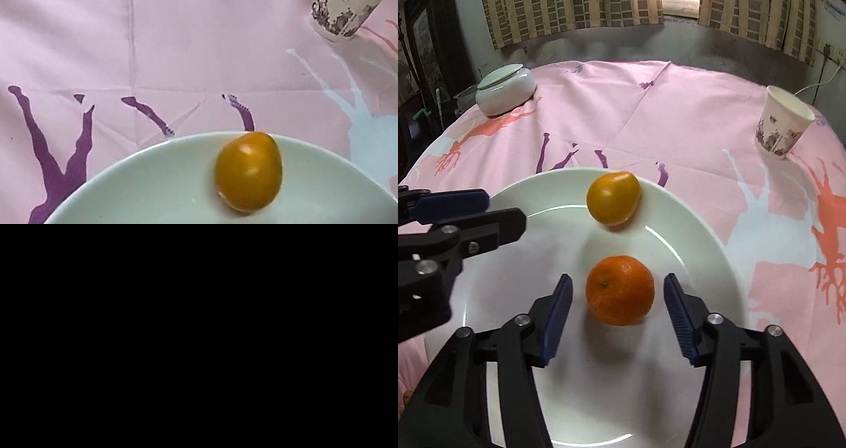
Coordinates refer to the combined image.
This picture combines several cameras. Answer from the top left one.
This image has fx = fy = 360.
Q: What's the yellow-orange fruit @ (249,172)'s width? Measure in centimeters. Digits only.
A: 3.8
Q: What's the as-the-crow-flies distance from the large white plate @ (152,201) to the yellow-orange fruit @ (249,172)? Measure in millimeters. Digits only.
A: 53
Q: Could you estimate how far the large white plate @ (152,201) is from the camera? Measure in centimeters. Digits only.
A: 18.9
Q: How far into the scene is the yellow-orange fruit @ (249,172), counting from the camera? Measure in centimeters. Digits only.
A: 17.9
